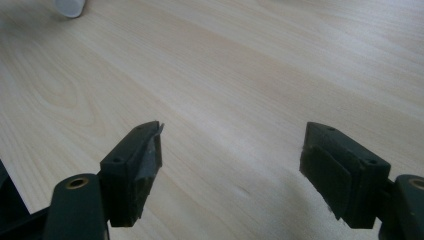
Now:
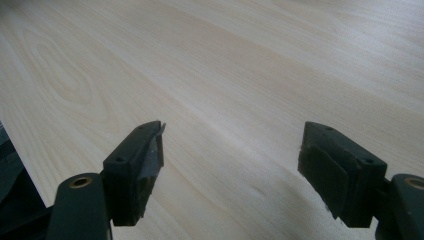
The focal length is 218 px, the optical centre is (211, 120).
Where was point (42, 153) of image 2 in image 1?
[26, 158]
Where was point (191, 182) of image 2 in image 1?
[177, 184]
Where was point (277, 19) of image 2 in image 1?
[262, 20]
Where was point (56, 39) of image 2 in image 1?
[42, 43]
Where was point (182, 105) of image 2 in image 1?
[168, 107]
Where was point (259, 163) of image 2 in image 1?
[244, 163]
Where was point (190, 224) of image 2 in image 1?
[176, 226]
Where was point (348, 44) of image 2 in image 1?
[331, 44]
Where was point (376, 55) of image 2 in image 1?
[358, 54]
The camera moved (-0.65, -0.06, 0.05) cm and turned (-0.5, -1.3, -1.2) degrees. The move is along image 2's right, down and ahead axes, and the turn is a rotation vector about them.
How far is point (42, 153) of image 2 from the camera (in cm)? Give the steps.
Match in image 1: (26, 158)
Lens distortion: small
Without the rotation = (26, 158) rotated by (0.5, 1.3, 1.2) degrees = (34, 152)
Shift in x = 34 - 42 = -8 px, too small to triangulate
Depth by eye: about 16.3 cm
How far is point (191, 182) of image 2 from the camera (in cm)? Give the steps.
Match in image 1: (177, 184)
Lens distortion: small
Without the rotation = (177, 184) rotated by (0.5, 1.3, 1.2) degrees = (181, 181)
Shift in x = 181 - 191 = -10 px
Pixels from centre = 181 - 211 = -30 px
Depth = (focal length * move right - pixels from centre * move ahead) / shift = (218 * (-0.65) - (-30) * 0.05) / (-10) = (-141.7 - (-1.5)) / (-10) = -140.2 / (-10) = 14.0 cm
